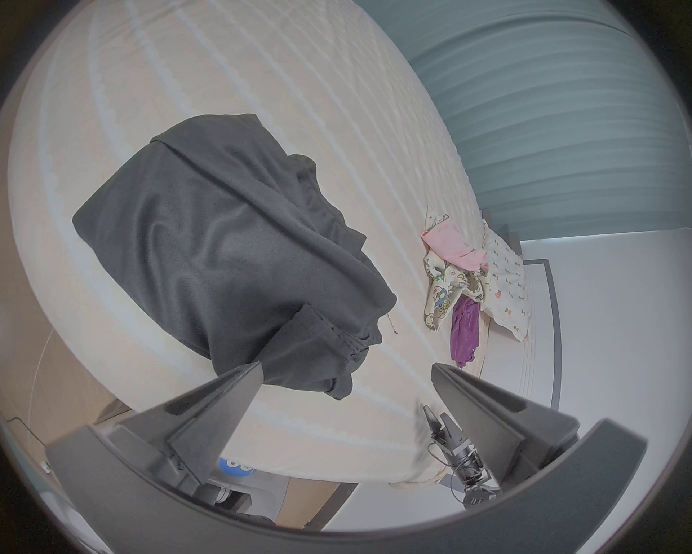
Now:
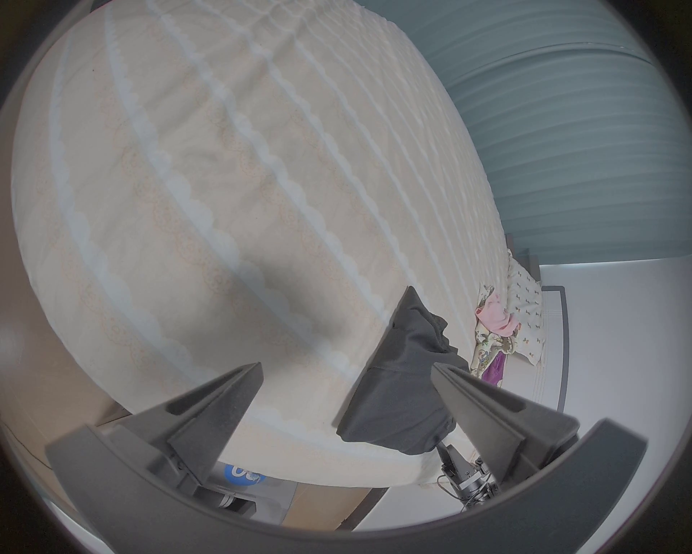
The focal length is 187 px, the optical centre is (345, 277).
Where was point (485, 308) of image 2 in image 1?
[434, 231]
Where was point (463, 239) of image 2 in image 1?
[388, 140]
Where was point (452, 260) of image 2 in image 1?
[359, 142]
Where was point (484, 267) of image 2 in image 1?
[437, 198]
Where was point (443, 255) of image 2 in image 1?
[338, 126]
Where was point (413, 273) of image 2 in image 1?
[268, 112]
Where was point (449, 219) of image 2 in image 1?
[358, 109]
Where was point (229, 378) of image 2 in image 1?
on the gripper
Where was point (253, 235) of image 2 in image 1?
out of view
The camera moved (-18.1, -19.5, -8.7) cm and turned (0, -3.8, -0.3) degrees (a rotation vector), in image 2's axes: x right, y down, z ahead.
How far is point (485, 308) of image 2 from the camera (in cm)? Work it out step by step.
In image 1: (434, 231)
Lens distortion: too large to triangulate
Depth by eye ≈ 46.7 cm
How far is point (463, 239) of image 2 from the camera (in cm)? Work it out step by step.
In image 1: (388, 140)
Lens distortion: too large to triangulate
Depth by eye ≈ 41.9 cm
